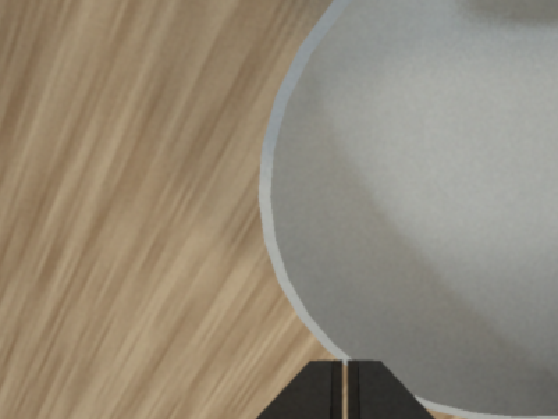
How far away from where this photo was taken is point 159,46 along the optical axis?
0.648 feet

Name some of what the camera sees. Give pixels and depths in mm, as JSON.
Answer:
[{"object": "bowl", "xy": [547, 148], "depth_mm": 195}]

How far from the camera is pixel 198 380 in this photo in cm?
26.8

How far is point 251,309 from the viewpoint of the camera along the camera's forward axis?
24.6 centimetres

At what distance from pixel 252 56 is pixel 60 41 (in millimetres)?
60

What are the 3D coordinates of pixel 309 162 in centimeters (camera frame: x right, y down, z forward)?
(0.9, -1.4, 17.9)

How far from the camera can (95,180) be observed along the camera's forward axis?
8.83 inches

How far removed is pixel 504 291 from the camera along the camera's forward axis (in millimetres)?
211

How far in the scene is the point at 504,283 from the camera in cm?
21.2

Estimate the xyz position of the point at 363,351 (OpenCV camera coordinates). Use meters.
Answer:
(0.026, 0.043, 0.190)

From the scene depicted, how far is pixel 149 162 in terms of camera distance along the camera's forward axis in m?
0.218

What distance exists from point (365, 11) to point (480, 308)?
112mm

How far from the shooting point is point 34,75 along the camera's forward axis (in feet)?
0.681

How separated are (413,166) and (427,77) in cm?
3.1
